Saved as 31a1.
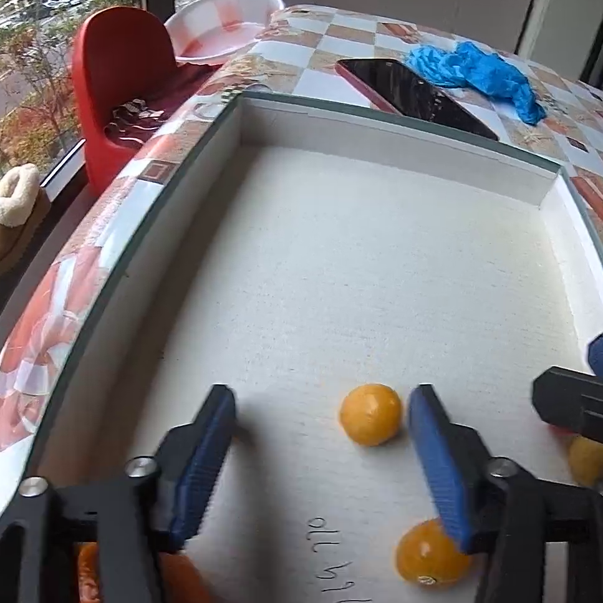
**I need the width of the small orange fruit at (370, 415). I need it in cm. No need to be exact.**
Around 2 cm.

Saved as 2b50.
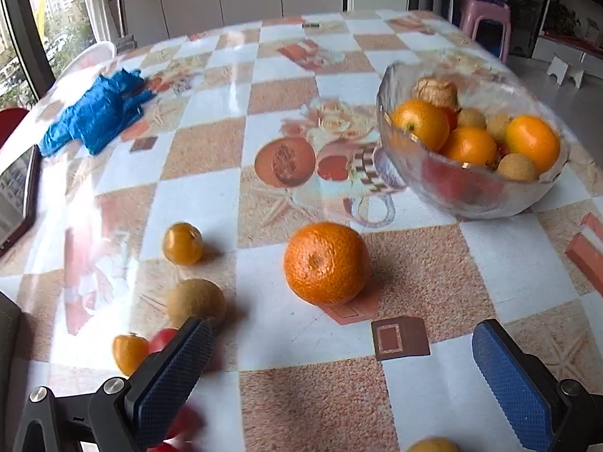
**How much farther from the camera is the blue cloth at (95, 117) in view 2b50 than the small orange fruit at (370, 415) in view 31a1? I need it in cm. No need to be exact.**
10 cm.

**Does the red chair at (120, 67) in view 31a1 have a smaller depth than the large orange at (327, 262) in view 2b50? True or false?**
False.

